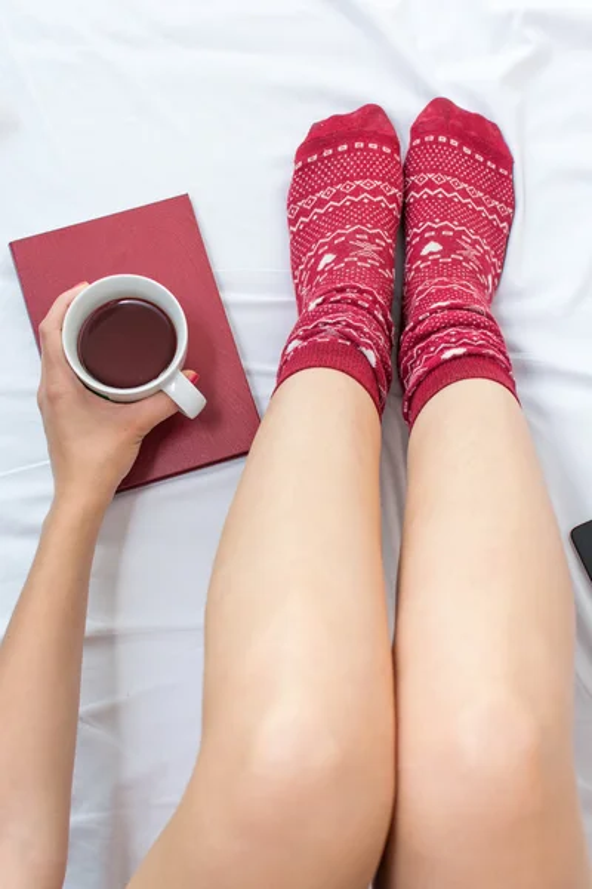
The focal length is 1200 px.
At what distance from the camera does the white ceramic mug at pixel (163, 303) appear? (Unit: m) Leave out the unit.
Answer: 0.810
how far away is the red patterned sock at pixel (453, 254) from the camera in this shot
(Unit: m) Leave out the unit.
Answer: 0.915
Need depth of the spot at (2, 159) from the camera. (Unit: m) Leave out the unit.
Answer: 0.915
the depth at the red book at pixel (203, 307)? (Unit: m) Leave out the unit.
Answer: 0.890
please estimate depth for the spot at (91, 88)
(Unit: m) Leave out the unit.
Answer: 0.929
quick check: the spot at (542, 150) or the spot at (514, 734) closer to cam?
Answer: spot at (514, 734)
